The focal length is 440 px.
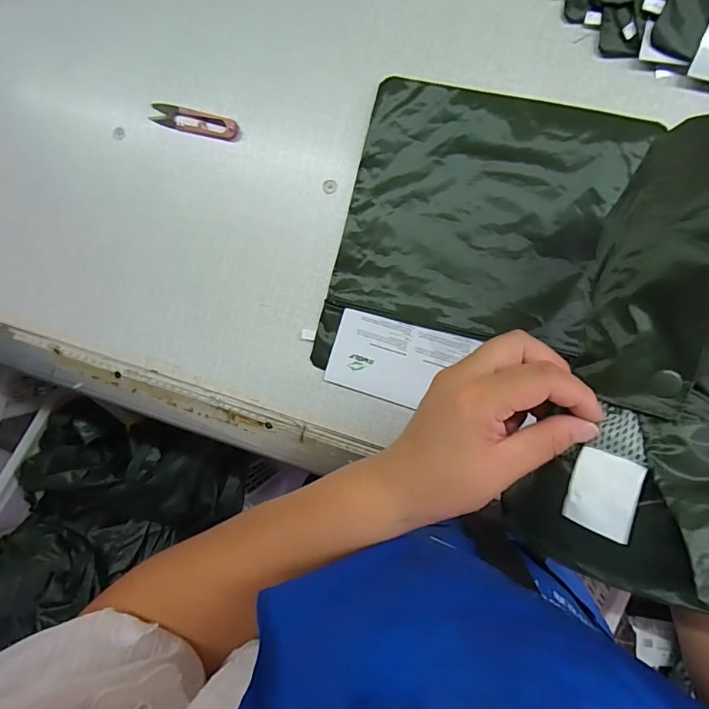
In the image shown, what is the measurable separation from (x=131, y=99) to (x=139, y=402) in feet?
1.105

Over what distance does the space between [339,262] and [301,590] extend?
31.2cm

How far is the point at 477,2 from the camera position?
431 millimetres

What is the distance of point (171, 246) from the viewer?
0.483 metres

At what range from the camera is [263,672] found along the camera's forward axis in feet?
0.557

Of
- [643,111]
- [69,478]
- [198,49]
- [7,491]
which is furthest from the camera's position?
[7,491]

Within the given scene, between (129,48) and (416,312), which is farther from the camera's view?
(129,48)

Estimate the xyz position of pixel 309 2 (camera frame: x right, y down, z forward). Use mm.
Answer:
(-47, -370, 465)

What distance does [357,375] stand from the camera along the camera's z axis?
1.445 ft

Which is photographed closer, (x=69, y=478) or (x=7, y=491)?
(x=69, y=478)

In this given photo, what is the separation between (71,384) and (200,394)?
0.160m

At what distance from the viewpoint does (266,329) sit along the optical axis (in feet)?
1.513

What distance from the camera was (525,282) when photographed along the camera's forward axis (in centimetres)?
42.2

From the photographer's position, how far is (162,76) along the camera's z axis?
1.616 feet

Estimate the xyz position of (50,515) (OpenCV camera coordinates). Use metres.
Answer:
(-0.763, 0.404, 1.108)

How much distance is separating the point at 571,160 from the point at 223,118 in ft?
1.139

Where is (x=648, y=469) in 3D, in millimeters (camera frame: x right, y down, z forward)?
(143, 56, 216)

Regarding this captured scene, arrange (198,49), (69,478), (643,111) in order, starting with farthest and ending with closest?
(69,478) > (198,49) > (643,111)

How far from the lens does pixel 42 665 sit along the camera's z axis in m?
0.208

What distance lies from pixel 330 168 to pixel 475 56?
175mm

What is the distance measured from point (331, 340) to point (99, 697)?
1.027 ft

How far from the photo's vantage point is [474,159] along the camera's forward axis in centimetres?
42.4

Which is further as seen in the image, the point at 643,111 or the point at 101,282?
the point at 101,282
